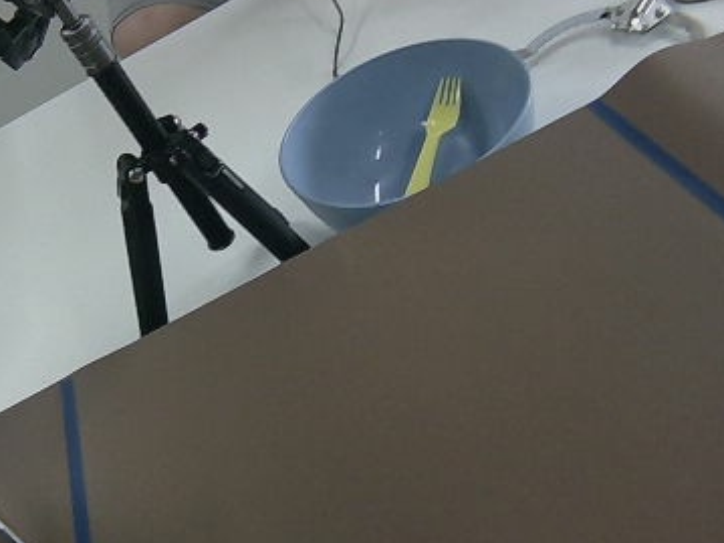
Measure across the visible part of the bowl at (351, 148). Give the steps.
True span ≈ 19.2 cm
Edges: (285, 181), (521, 62)
Span in pixels = sqrt((521 - 285)^2 + (181 - 62)^2) = 264 px
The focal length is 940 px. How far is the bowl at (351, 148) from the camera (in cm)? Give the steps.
Distance = focal length * true span / span in pixels = 940 * 19.2 / 264 = 68.4 cm
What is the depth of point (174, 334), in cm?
62.0
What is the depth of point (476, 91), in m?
0.73
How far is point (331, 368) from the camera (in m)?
0.54
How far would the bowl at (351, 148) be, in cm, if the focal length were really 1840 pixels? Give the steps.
Distance = focal length * true span / span in pixels = 1840 * 19.2 / 264 = 133.8 cm
